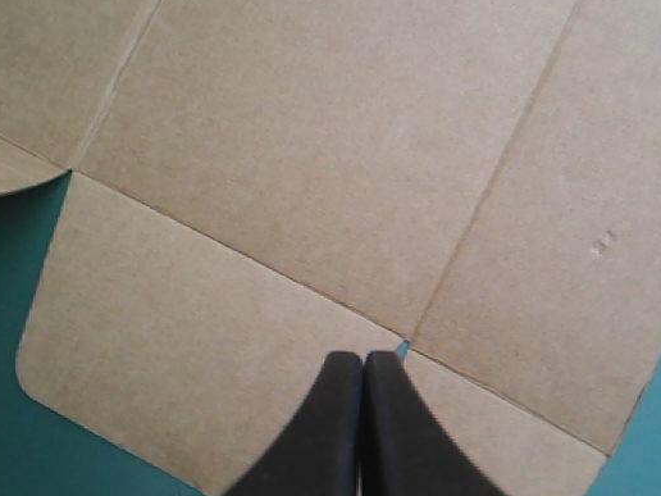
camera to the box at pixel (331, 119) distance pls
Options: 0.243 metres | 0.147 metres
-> 0.243 metres
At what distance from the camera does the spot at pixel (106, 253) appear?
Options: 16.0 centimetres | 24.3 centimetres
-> 24.3 centimetres
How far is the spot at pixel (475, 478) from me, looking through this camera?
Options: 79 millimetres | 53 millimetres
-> 79 millimetres
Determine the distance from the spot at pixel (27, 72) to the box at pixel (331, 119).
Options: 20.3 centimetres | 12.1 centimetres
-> 12.1 centimetres
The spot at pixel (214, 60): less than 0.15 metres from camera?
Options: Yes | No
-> No
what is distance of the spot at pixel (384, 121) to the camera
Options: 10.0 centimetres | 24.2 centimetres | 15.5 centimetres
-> 24.2 centimetres
